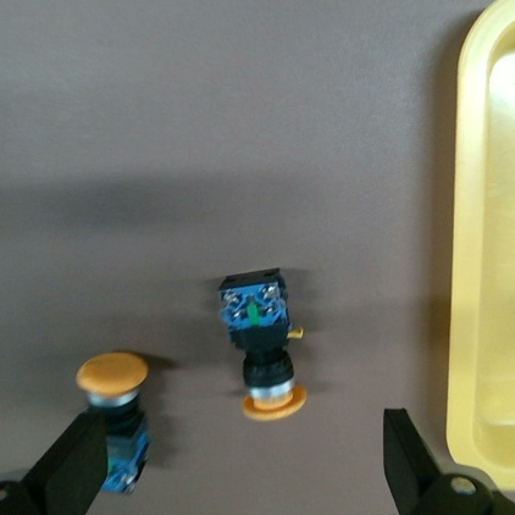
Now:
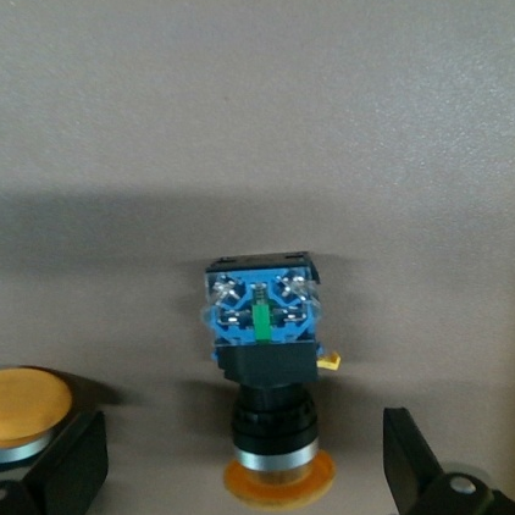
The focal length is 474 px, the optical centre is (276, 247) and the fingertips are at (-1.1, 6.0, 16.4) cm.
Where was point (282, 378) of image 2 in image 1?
[268, 345]
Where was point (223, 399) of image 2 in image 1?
[237, 359]
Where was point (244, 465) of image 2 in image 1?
[252, 396]
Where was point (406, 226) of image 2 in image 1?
[337, 246]
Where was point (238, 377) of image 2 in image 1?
[243, 347]
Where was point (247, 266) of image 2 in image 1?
[241, 284]
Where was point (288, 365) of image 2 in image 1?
[271, 338]
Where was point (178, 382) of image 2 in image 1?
[208, 352]
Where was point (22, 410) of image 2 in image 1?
[120, 376]
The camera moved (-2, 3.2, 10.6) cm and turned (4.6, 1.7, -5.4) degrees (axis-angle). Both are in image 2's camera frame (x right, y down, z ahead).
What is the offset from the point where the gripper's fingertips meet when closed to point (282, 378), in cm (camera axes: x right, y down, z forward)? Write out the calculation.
Same point in image 1: (268, 345)
Lens distortion: small
With the camera's turn undone = (268, 345) rotated by (-4.6, -1.7, 5.4) degrees = (242, 384)
Disparity in x = 242 - 282 = -40 px
Pixels from centre = 242 - 276 = -34 px
Depth = (focal length · move right - pixels from centre · move ahead) / disparity = (474 · (-2) - (-34) · 10.6) / (-40) = (-948 - (-360.4)) / (-40) = -587.6 / (-40) = 14.7 cm
Right of the camera = (x - centre x) · depth / focal length = (282 - 276) · 14.7 / 474 = 0.2 cm
Down from the camera = (y - centre y) · depth / focal length = (378 - 247) · 14.7 / 474 = 4.1 cm
Offset = (right, down, depth) - fingertips = (0.2, 4.1, 14.7) - (-1.1, 6.0, 16.4) = (1.3, -1.9, -1.7) cm
Is that point where the fingertips would close? no
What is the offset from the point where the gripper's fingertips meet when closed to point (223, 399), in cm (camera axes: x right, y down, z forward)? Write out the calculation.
Same point in image 1: (237, 359)
Lens distortion: small
With the camera's turn undone = (237, 359) rotated by (-4.6, -1.7, 5.4) degrees = (209, 395)
Disparity in x = 209 - 223 = -14 px
Pixels from centre = 209 - 276 = -67 px
Depth = (focal length · move right - pixels from centre · move ahead) / disparity = (474 · (-2) - (-67) · 10.6) / (-14) = (-948 - (-710.2)) / (-14) = -237.8 / (-14) = 17.0 cm
Right of the camera = (x - centre x) · depth / focal length = (223 - 276) · 17.0 / 474 = -1.9 cm
Down from the camera = (y - centre y) · depth / focal length = (399 - 247) · 17.0 / 474 = 5.5 cm
Offset = (right, down, depth) - fingertips = (-1.9, 5.5, 17.0) - (-1.1, 6.0, 16.4) = (-0.8, -0.5, 0.6) cm
Is that point where the fingertips would close? maybe
